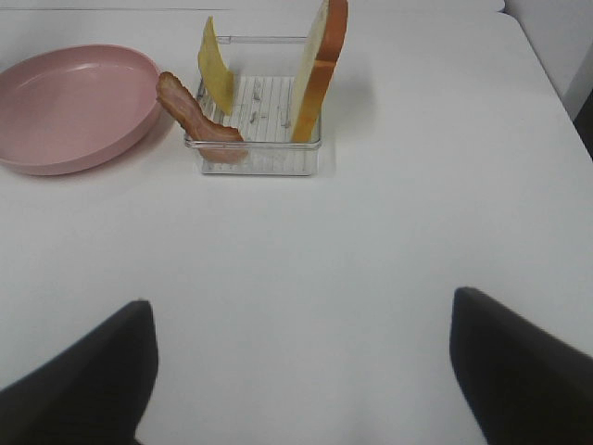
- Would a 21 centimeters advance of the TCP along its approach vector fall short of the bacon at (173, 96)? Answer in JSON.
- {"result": true}
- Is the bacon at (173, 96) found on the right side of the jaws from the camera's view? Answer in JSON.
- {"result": false}
